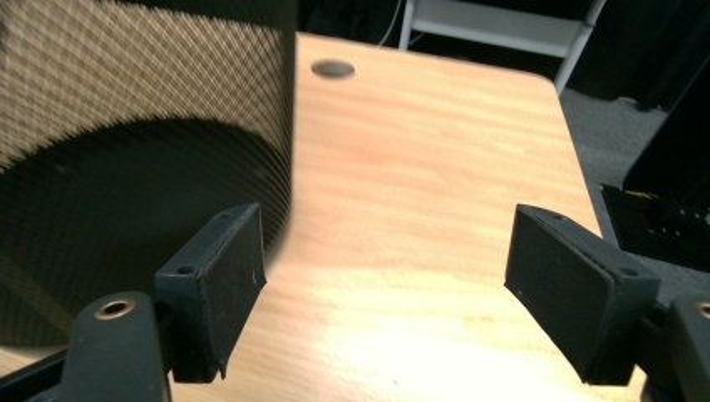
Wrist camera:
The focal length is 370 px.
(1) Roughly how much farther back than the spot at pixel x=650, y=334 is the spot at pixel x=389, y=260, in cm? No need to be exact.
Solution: 16 cm behind.
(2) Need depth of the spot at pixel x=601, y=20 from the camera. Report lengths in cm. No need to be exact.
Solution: Roughly 162 cm from the viewpoint.
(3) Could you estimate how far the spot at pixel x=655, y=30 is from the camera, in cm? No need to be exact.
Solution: I'd say 161 cm.
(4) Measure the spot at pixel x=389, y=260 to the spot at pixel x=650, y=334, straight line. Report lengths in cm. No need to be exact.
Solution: Looks like 16 cm.
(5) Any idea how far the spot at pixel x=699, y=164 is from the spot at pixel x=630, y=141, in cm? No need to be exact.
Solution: About 63 cm, straight-line.
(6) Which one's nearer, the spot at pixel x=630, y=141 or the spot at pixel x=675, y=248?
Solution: the spot at pixel x=675, y=248
